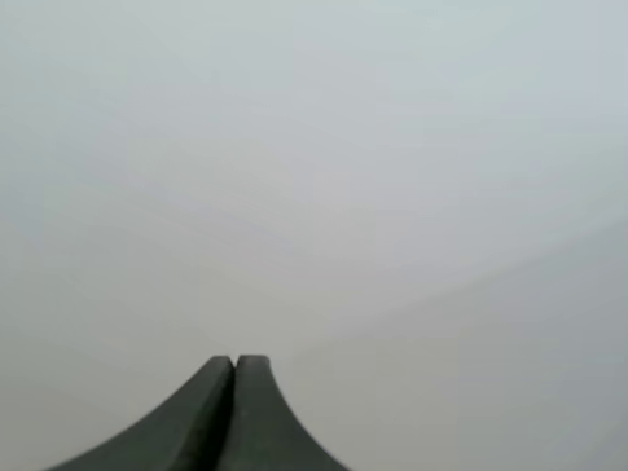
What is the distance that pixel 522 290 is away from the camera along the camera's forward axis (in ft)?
1.524

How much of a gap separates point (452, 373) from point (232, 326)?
0.197 m

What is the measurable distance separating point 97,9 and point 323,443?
1.424ft

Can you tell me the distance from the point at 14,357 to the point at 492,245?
0.426m

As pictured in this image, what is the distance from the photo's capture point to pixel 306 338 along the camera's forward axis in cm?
43.2

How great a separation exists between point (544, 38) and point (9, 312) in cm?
56.0

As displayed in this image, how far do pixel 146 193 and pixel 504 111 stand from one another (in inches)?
13.56

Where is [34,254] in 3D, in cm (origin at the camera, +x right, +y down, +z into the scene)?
(-23.7, 1.6, 41.4)

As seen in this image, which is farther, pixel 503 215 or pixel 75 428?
pixel 503 215

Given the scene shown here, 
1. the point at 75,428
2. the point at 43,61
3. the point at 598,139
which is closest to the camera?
the point at 75,428

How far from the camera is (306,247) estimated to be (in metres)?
0.444

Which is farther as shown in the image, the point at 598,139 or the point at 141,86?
the point at 598,139

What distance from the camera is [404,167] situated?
1.536ft

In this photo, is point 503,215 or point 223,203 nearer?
point 223,203

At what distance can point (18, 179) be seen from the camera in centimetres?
42.1

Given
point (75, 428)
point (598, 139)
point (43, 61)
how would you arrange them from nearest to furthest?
point (75, 428) → point (43, 61) → point (598, 139)

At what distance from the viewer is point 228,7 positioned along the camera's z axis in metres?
0.456

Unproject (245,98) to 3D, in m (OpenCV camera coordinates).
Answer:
(-0.063, -0.125, 0.456)

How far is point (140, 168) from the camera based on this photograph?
43.6cm

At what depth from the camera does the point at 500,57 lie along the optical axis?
0.498 metres

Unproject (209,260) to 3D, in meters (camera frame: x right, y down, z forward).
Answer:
(-0.091, 0.022, 0.431)

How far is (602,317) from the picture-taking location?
1.547 feet

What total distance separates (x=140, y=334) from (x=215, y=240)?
0.101 meters
